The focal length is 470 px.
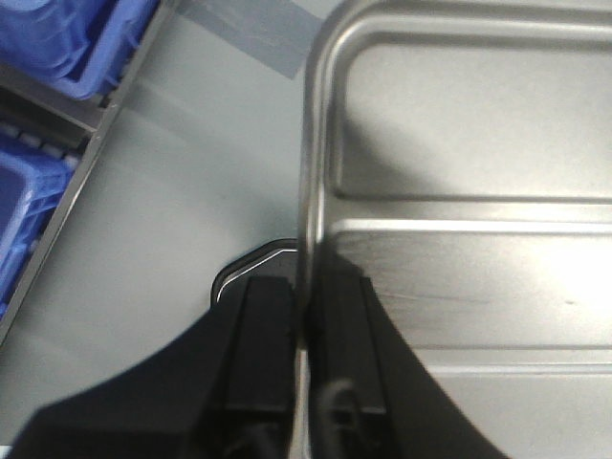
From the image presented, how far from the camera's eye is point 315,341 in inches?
3.64

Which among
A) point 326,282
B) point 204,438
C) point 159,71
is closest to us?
point 204,438

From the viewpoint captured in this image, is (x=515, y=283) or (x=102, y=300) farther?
(x=102, y=300)

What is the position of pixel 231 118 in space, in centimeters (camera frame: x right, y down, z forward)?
(-12.3, -17.7, 92.4)

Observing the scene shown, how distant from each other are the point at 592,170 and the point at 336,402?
4.02 inches

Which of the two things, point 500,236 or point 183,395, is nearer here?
point 183,395

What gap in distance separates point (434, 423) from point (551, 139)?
0.09 meters

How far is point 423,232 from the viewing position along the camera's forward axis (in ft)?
0.42

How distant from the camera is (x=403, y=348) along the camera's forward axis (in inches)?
3.25

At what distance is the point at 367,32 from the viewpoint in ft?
0.38

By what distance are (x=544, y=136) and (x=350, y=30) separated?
0.06 m

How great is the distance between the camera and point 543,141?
4.92 inches

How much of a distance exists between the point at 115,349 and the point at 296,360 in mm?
955

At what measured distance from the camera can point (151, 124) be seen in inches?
35.66

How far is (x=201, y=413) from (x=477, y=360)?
0.355ft

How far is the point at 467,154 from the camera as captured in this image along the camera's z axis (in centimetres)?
12.5

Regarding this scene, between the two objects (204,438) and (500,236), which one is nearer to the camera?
(204,438)

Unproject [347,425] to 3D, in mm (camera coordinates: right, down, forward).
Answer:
(8, 31, 68)

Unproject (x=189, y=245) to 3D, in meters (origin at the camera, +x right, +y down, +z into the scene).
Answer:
(-0.214, 0.075, 0.963)

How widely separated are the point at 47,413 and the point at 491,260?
0.11 m

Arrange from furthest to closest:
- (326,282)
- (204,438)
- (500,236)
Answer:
(500,236)
(326,282)
(204,438)

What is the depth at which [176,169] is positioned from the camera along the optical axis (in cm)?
91.3

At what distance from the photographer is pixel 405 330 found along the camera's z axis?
0.14 meters
